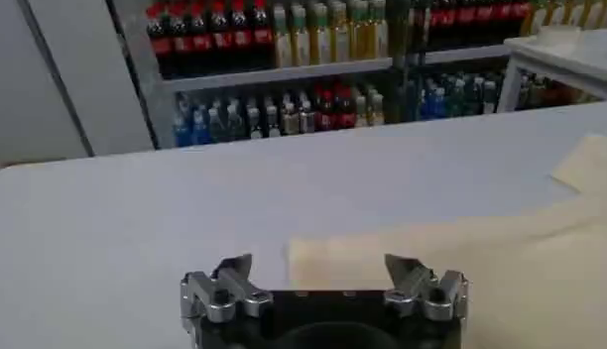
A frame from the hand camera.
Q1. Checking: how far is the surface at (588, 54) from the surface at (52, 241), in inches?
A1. 48.2 in.

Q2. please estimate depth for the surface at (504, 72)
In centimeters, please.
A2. 141.2 cm.

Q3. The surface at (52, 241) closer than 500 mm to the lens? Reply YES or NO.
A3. YES.

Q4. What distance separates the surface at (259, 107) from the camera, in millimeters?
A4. 1369 mm.

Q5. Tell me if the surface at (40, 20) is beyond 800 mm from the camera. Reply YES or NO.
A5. YES.

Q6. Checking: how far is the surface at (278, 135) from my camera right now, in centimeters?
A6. 132.1 cm.

